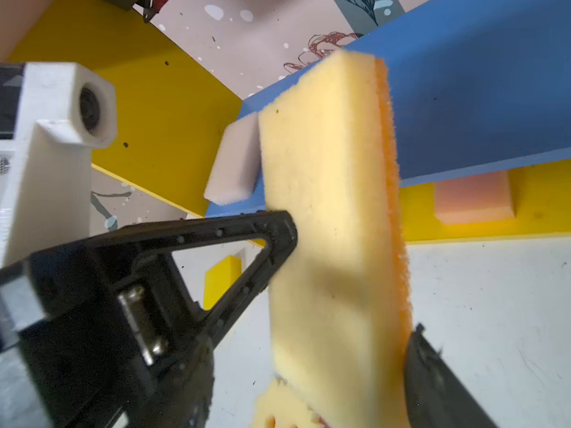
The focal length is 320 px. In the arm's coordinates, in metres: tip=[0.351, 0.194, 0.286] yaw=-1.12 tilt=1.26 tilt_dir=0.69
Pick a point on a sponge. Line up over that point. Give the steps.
Sponge: at (339, 288)
Spot straight below the gripper: (338, 359)
Error right in the picture ≈ 0.009 m
Error up in the picture ≈ 0.017 m
Picture right, in the arm's axes = (cos(yaw), sin(yaw)) = (cos(-1.12), sin(-1.12)) = (0.436, -0.900)
Picture up, in the arm's axes = (-sin(yaw), cos(yaw)) = (0.900, 0.436)
Move = error right × picture right + error up × picture up = 0.009 × (0.436, -0.900) + 0.017 × (0.900, 0.436) = (0.019, -0.001) m
New position = tip + move = (0.351, 0.194) + (0.019, -0.001) = (0.370, 0.193) m
Distance to move = √(0.019² + (-0.001)²) = 0.019 m
Lined up before moving (within 0.02 m)? 0.019 < 0.02, so yes
